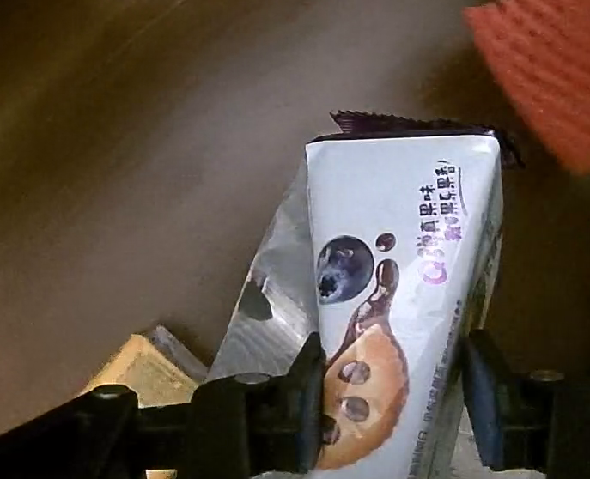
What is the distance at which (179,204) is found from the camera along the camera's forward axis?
0.937 feet

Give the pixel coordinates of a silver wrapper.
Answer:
[267, 301]

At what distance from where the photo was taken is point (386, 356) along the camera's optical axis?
0.400ft

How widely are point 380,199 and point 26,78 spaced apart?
221 mm

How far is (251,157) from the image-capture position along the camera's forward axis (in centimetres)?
28.8

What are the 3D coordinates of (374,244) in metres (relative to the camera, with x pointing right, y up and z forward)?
(0.016, -0.001, 0.132)

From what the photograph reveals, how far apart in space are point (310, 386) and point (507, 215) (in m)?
0.207

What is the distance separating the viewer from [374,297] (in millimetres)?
128

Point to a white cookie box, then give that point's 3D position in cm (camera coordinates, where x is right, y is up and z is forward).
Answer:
[406, 241], at (2.3, 0.0, 13.0)

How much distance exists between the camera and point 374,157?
0.462 ft

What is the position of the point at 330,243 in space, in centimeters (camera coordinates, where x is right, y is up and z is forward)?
(0.7, -0.1, 13.6)

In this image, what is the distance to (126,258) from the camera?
0.284 meters

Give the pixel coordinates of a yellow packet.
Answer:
(138,370)

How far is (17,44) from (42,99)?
33 millimetres

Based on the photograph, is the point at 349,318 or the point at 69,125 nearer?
the point at 349,318

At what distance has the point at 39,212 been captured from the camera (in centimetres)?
28.3

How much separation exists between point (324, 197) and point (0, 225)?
20.3 centimetres

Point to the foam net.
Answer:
[586, 52]

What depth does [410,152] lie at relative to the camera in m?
0.138

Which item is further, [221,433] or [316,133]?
[316,133]

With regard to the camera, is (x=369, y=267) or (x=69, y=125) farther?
(x=69, y=125)
